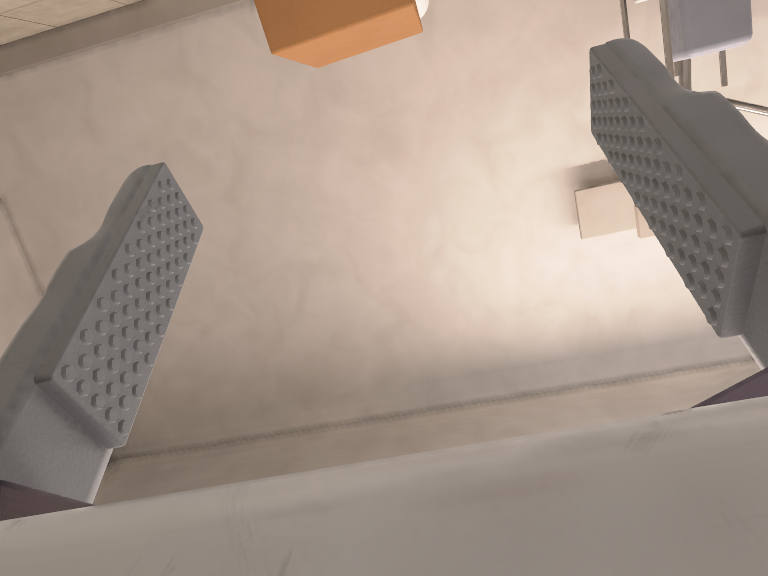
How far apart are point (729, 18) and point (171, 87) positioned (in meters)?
3.45

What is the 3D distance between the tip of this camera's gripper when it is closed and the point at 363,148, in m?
4.03

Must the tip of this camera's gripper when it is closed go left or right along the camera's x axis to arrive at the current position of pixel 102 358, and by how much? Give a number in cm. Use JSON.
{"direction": "left", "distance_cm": 5.0}

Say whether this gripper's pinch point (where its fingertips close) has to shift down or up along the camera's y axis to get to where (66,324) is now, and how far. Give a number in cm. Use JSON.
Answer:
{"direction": "down", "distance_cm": 4.2}

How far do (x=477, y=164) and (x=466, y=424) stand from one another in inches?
76.23

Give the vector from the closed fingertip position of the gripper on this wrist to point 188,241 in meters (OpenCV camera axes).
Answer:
(-0.048, 0.023, 0.004)

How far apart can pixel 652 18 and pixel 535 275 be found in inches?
72.02

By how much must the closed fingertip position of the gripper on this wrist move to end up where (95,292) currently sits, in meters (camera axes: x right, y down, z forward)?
(-0.053, 0.036, -0.035)

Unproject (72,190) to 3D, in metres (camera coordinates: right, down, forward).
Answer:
(-2.429, -0.760, 4.400)

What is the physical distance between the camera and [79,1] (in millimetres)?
3546

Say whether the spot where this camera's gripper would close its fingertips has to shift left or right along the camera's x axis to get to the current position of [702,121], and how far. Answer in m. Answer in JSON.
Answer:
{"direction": "right", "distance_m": 0.055}

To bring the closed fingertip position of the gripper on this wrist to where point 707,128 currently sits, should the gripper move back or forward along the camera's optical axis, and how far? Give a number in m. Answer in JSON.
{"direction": "back", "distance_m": 0.050}

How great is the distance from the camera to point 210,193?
428.2 cm

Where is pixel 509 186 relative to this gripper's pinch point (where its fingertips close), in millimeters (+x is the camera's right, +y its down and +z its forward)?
(896, -688, 3878)

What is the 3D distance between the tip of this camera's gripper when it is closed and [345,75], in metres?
4.05

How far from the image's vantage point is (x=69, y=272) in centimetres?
11.3

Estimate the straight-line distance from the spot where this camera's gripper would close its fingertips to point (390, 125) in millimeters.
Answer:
4001

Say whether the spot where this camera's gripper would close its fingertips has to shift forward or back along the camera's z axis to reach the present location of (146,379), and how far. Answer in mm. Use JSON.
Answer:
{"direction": "back", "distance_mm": 25}

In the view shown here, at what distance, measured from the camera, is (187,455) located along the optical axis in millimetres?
4894

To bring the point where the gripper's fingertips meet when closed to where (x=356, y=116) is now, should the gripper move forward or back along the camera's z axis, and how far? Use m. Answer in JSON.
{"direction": "forward", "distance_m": 3.851}
